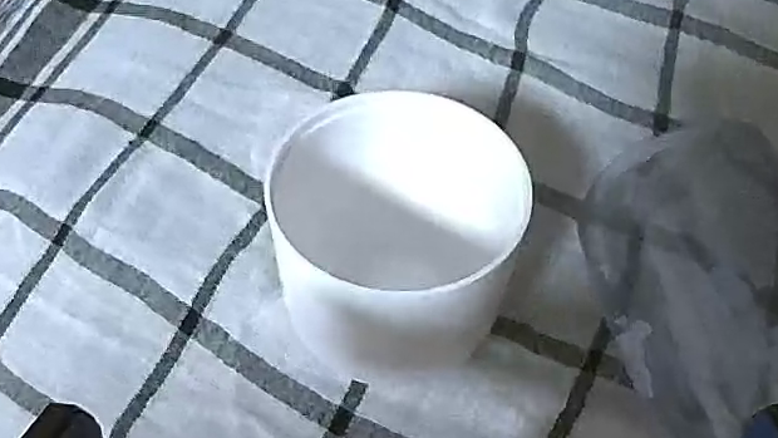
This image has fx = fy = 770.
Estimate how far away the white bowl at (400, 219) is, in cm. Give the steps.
Real size ≈ 6.4 cm
Opposite edges: (271, 244), (531, 220)
Size in the image = √((531 - 271)² + (244 - 220)²) = 261 px
Depth = focal length × real size / size in the image = 770 × 6.4 / 261 = 18.9 cm
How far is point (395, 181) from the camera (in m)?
0.205
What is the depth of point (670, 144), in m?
0.205
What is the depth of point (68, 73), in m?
0.298
